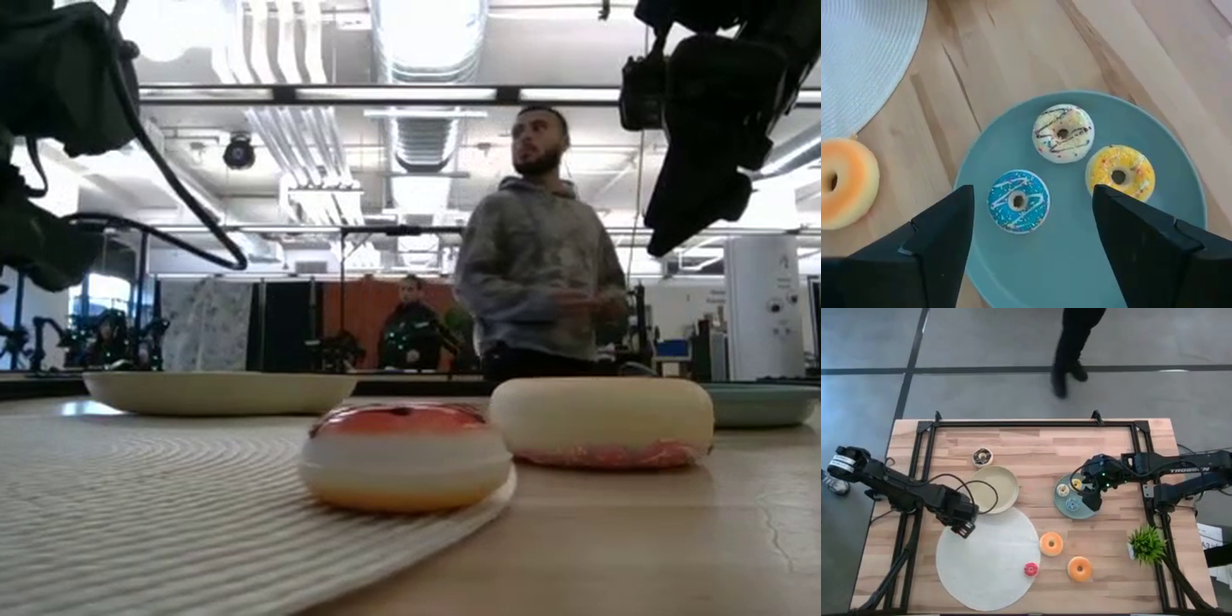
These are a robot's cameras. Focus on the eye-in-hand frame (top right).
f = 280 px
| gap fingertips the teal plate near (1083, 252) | 12.7 centimetres |
